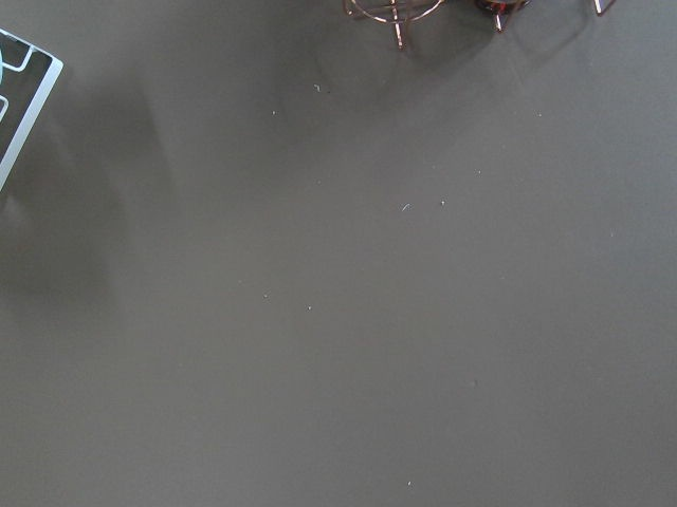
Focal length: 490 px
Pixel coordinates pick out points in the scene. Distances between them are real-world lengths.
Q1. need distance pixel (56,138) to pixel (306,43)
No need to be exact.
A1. Approx. 25 centimeters

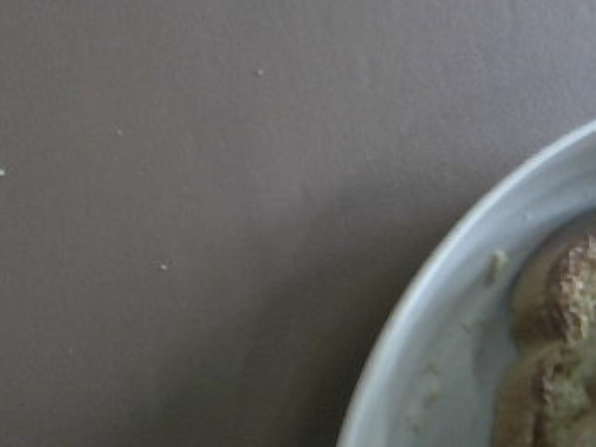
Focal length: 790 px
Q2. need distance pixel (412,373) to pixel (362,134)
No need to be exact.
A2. Approx. 5 centimeters

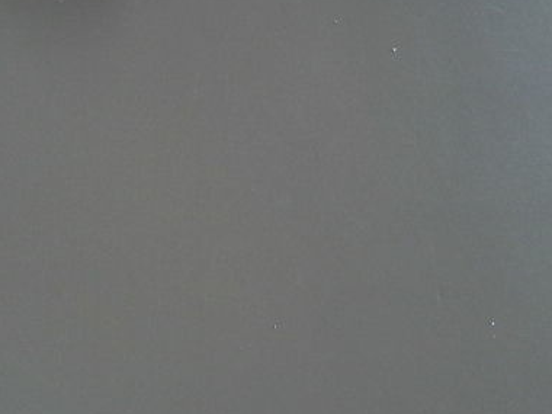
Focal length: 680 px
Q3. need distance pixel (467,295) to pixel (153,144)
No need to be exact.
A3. Approx. 21 centimeters

